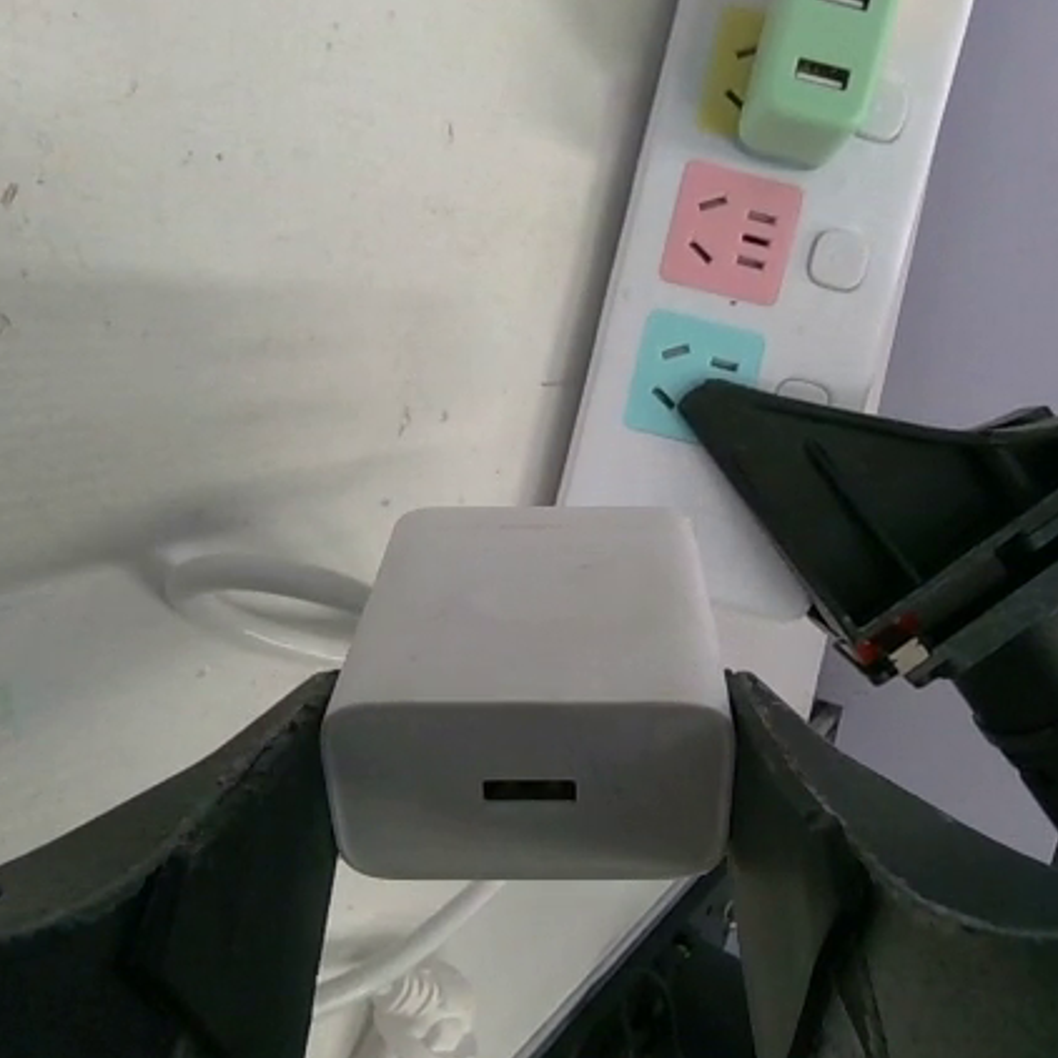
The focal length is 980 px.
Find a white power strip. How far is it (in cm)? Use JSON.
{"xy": [790, 314], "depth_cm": 27.3}
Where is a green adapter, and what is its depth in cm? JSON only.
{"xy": [831, 18], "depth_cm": 22.4}
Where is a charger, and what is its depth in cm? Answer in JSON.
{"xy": [530, 725], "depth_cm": 11.7}
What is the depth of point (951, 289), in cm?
65.4
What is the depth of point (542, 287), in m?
0.266
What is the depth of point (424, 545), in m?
0.155
